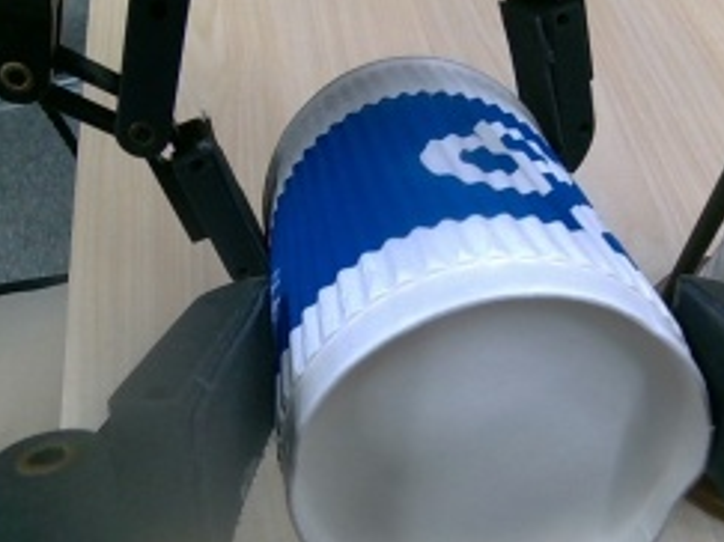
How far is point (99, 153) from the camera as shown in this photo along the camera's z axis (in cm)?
34.1

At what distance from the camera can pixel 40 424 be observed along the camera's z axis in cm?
35.9

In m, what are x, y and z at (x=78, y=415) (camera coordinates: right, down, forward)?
(-0.112, 0.058, 0.266)

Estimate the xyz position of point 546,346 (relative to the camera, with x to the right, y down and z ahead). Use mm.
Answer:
(21, 9, 72)

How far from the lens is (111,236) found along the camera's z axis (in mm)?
312

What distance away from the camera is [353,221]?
8.5cm

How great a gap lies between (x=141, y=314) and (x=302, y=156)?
0.633ft

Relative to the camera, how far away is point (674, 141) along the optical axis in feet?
0.963

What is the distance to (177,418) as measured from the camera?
6.8 cm

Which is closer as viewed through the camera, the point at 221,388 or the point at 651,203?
the point at 221,388

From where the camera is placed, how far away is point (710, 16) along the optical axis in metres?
0.332

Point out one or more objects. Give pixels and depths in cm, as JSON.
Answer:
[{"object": "cup", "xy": [484, 418], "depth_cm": 7.6}]

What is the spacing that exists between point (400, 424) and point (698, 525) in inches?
7.42

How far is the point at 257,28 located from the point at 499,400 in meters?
0.347

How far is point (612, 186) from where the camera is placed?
28.6 cm

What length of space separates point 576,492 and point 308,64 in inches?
12.29

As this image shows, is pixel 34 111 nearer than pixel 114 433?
No

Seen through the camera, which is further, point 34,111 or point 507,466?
point 34,111
